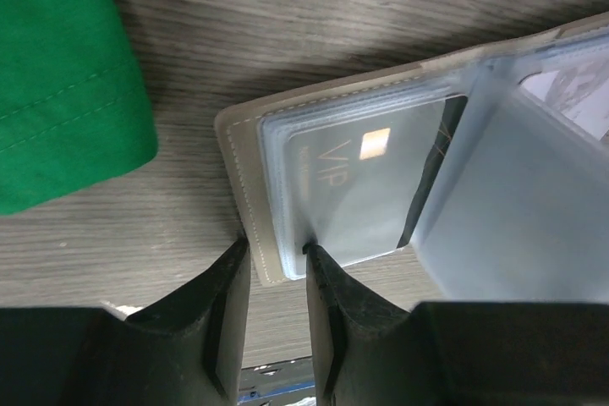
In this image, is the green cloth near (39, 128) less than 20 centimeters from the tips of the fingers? Yes.
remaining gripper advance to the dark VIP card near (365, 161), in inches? That'd be 0.3 inches.
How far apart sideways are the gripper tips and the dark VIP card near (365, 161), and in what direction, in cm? Roughly 3.0 centimeters to the right for the dark VIP card near (365, 161).
